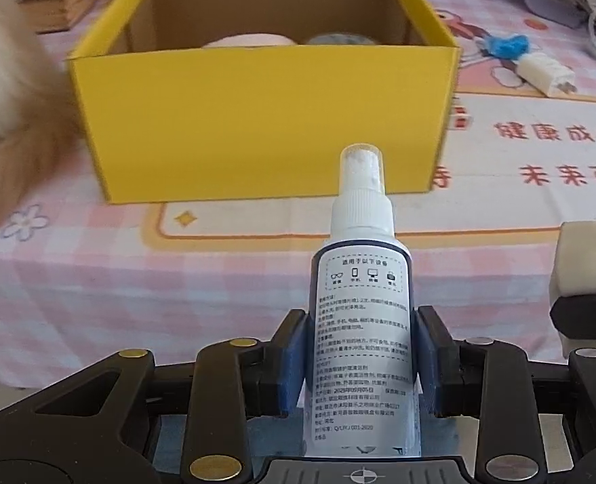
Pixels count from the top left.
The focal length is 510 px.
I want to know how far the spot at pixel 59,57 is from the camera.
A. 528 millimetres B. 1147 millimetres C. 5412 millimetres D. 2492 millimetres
A. 528 millimetres

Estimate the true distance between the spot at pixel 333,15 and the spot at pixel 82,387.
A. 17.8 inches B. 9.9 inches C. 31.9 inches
A. 17.8 inches

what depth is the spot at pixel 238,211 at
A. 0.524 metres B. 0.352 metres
B. 0.352 metres

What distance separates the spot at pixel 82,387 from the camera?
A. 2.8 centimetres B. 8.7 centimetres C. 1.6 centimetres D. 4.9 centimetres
B. 8.7 centimetres

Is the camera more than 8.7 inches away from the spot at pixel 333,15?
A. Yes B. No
A. Yes

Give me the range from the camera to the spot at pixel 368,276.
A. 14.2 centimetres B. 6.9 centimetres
A. 14.2 centimetres

